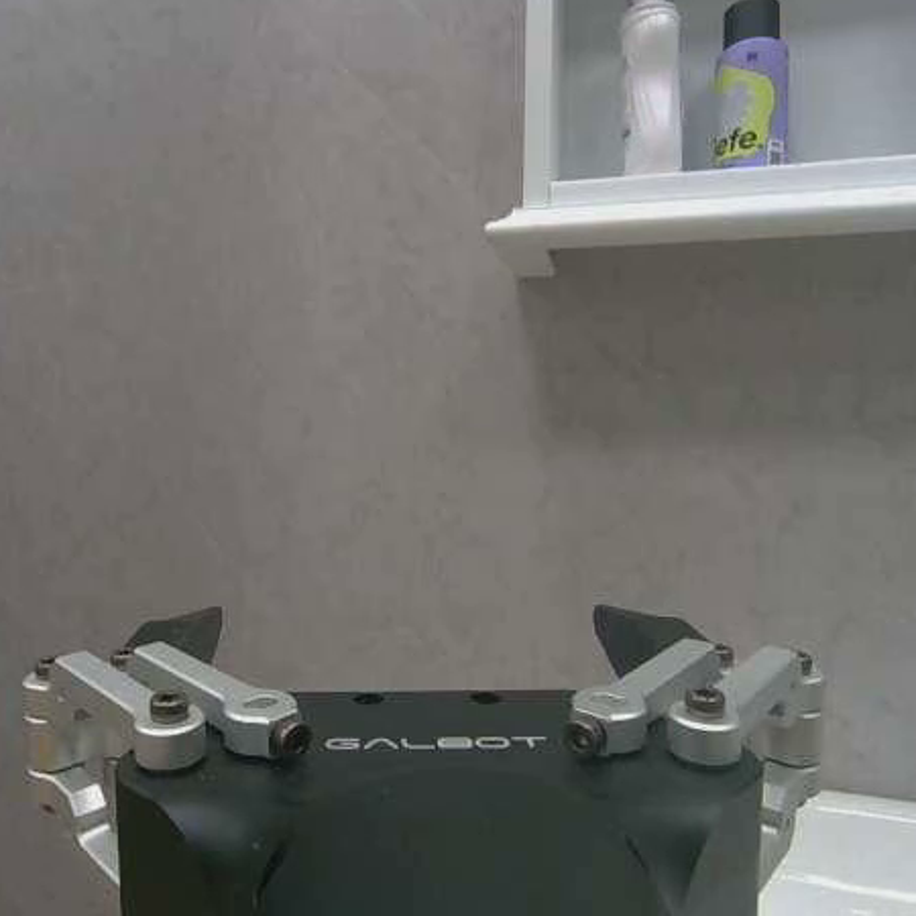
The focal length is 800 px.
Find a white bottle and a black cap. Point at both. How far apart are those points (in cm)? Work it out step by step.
White bottle: pixel (652, 21), depth ≈ 51.6 cm
Black cap: pixel (752, 19), depth ≈ 50.8 cm
Offset across the image ≈ 6.1 cm
Depth offset = 51.6 − 50.8 = 0.8 cm
Total distance = √(offset across the image² + depth offset²) = √(6.1² + 0.8²) = 6.2 cm
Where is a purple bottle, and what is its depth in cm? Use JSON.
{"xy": [752, 66], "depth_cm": 50.4}
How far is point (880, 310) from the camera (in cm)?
53.7
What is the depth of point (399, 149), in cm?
64.9
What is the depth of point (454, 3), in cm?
63.4
